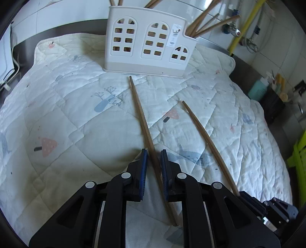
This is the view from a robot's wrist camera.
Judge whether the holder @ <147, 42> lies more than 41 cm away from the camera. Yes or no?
no
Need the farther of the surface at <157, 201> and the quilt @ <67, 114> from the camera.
the quilt @ <67, 114>
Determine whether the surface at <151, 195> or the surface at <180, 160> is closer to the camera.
the surface at <151, 195>
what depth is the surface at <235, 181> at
12.2 cm
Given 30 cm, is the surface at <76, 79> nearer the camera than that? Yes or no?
yes
